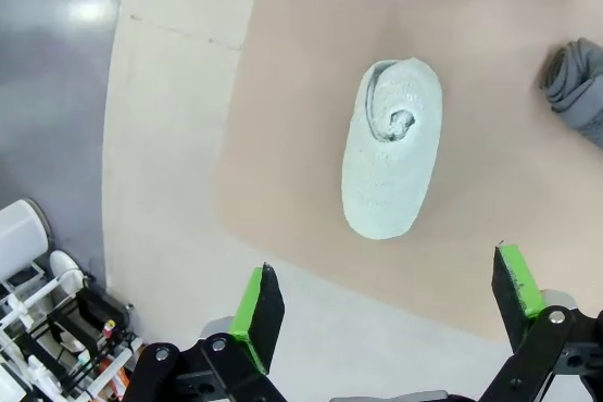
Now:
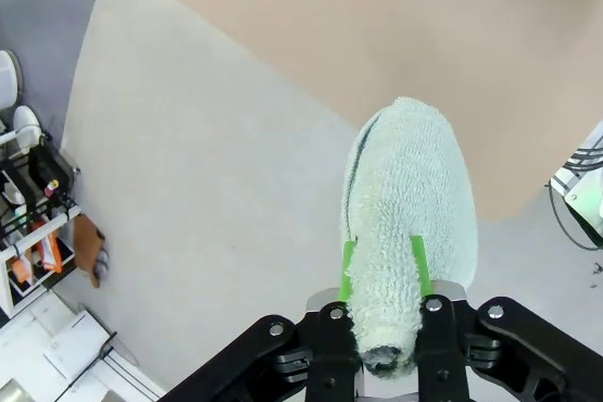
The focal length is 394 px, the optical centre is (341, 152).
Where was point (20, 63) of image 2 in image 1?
[42, 210]
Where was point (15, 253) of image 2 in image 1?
[89, 398]
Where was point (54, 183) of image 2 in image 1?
[110, 323]
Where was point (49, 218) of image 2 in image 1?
[114, 357]
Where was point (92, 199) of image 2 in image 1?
[152, 329]
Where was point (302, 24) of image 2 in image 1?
[384, 248]
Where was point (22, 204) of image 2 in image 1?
[83, 350]
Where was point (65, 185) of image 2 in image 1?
[122, 322]
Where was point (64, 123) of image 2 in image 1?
[104, 262]
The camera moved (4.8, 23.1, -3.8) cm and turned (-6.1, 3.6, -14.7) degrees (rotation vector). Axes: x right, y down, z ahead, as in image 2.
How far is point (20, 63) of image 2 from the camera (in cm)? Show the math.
In image 1: (42, 210)
Lens distortion: too large to triangulate
Depth ~ 193.7 cm
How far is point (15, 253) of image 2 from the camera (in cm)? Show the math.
In image 1: (89, 398)
Lens distortion: too large to triangulate
Depth ~ 165.7 cm
